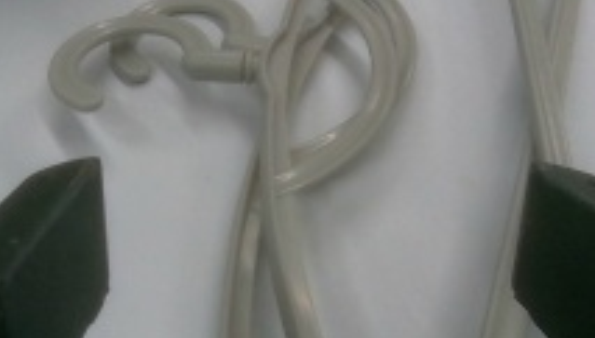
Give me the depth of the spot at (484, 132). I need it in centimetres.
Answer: around 24.0 centimetres
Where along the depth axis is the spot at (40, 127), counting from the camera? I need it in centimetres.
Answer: around 24.3 centimetres
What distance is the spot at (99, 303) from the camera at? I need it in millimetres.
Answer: around 94 millimetres
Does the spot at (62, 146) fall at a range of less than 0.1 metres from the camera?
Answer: no
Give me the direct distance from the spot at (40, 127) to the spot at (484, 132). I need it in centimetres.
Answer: around 17.8 centimetres
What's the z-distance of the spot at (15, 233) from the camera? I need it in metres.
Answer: around 0.073 metres
